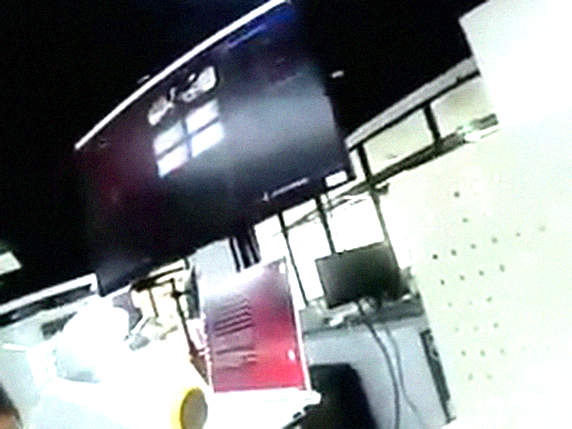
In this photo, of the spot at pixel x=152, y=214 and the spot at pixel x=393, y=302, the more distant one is the spot at pixel x=393, y=302.
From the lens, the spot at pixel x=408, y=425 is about 226 centimeters away.
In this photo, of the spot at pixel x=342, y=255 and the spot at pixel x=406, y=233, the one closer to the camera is the spot at pixel x=406, y=233.
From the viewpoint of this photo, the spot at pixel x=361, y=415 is 240 centimeters away.
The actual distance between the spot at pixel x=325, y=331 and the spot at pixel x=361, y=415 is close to 57 centimeters.
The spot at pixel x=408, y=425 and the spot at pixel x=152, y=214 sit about 207 centimeters from each other.
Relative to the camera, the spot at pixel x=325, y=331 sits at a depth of 272 centimeters.
